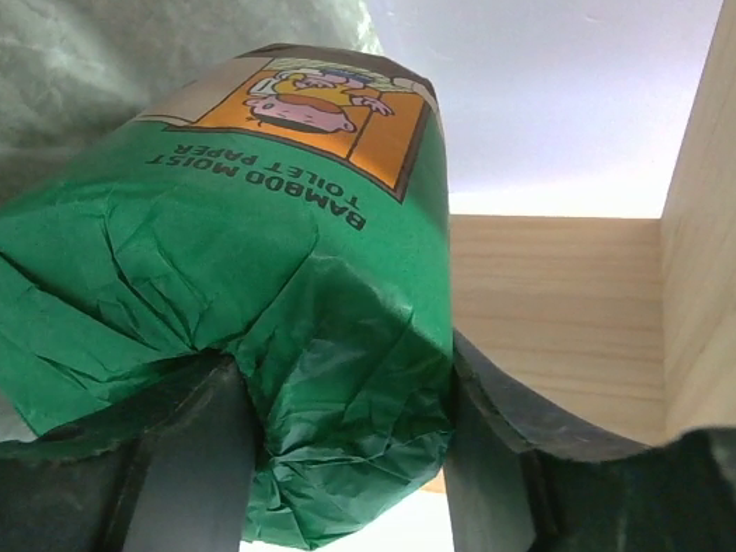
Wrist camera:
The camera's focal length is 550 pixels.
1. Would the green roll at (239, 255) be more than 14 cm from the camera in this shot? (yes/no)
no
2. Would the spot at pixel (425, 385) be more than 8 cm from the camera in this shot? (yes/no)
yes
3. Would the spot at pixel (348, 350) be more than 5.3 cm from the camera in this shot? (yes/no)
yes
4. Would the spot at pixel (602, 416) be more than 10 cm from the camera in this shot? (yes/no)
yes
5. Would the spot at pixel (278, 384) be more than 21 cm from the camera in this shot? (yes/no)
no
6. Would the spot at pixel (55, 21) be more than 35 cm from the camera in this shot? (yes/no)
no
